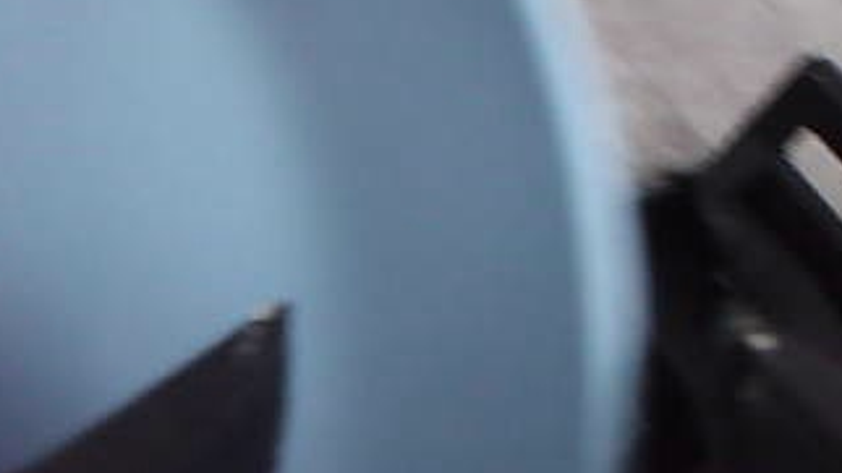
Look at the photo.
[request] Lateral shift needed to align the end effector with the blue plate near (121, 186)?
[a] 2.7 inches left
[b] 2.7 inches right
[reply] [a]
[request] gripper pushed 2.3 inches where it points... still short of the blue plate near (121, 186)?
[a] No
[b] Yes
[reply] [b]
